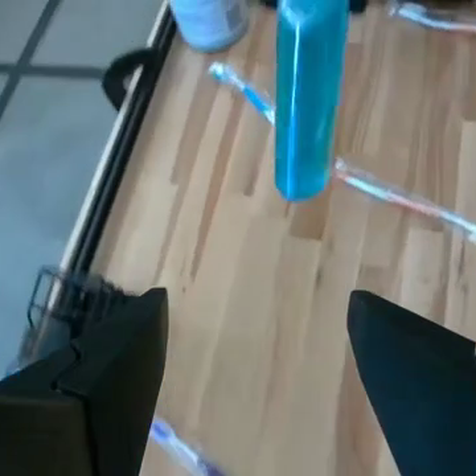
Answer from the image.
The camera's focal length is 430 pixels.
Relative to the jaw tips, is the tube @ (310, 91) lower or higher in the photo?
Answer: higher
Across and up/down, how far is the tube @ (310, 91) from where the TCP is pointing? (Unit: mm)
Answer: 18 mm right, 54 mm up
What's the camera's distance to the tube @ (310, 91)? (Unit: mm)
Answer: 137 mm
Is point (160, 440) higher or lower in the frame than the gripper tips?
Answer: lower
